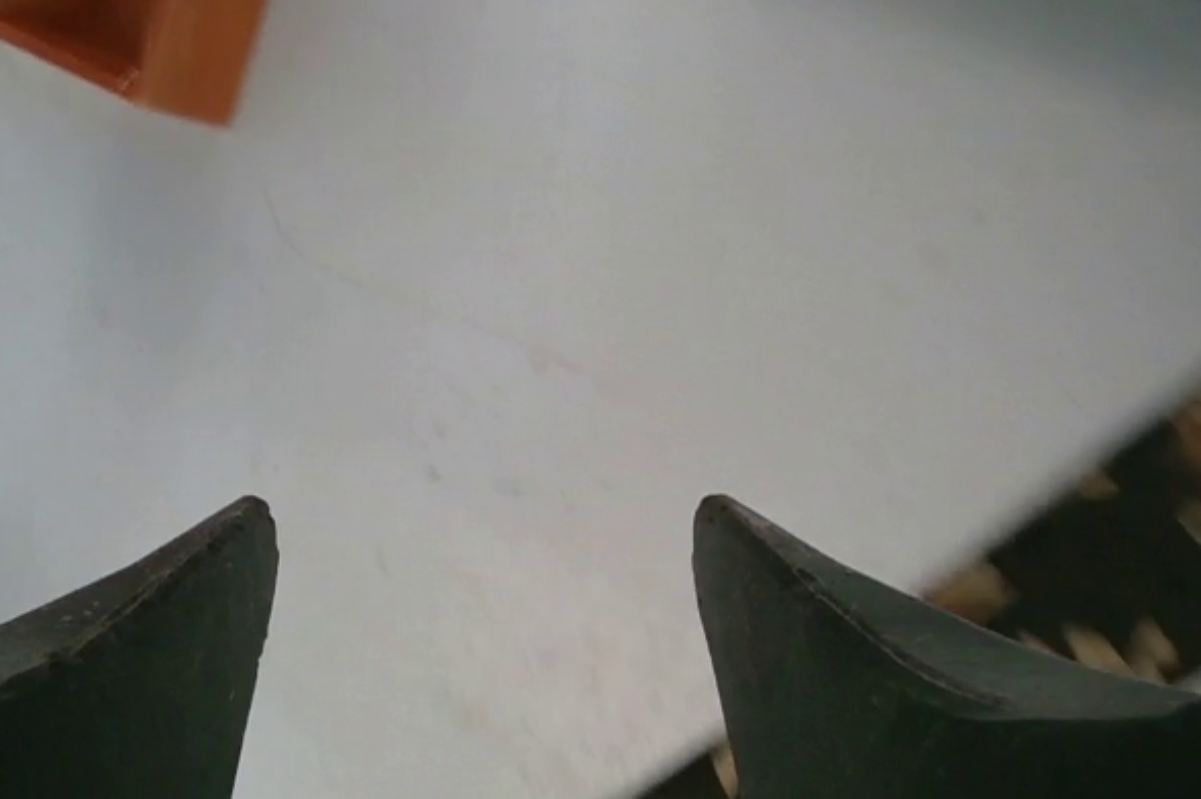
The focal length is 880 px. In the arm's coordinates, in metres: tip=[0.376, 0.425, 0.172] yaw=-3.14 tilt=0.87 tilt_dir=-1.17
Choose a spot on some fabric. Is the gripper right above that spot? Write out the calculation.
Fabric: at (1181, 549)
Where the gripper would land: (684, 416)
Gap right in the picture ≈ 0.134 m
Gap up in the picture ≈ -0.028 m
Picture right, in the arm's axes = (cos(yaw), sin(yaw)) = (cos(-3.14), sin(-3.14)) = (-1.000, -0.002)
Picture up, in the arm's axes = (-sin(yaw), cos(yaw)) = (0.002, -1.000)
Move = gap right × picture right + gap up × picture up = 0.134 × (-1.000, -0.002) + (-0.028) × (0.002, -1.000) = (-0.134, 0.028) m
Target = tip + move = (0.376, 0.425) + (-0.134, 0.028) = (0.242, 0.453) m
Distance to move = √((-0.134)² + 0.028²) = 0.137 m
Lined up (within 0.02 m)? 0.137 ≥ 0.02, so no
